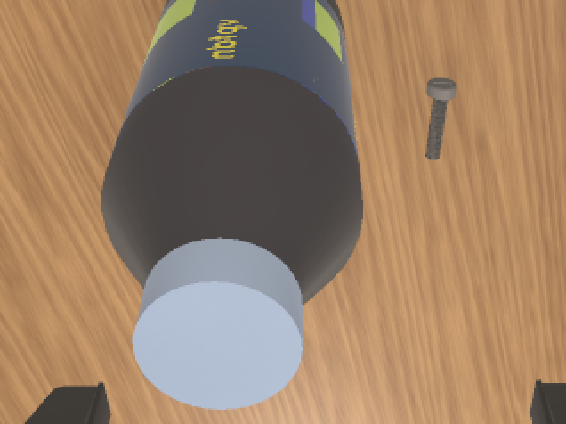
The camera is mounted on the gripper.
(1) how far apart point 380,255 and the bottle at 235,177
Solution: A straight line from point 380,255 to the bottle at 235,177 would be 162mm long.
(2) Would you say point 380,255 or the bottle at 235,177 is farther from the camera?
Solution: Of point 380,255 and the bottle at 235,177, the more distant from the viewpoint is point 380,255.
(3) Which is closer: point 162,50, point 250,102?
Solution: Of point 162,50 and point 250,102, the shallower in depth is point 250,102.
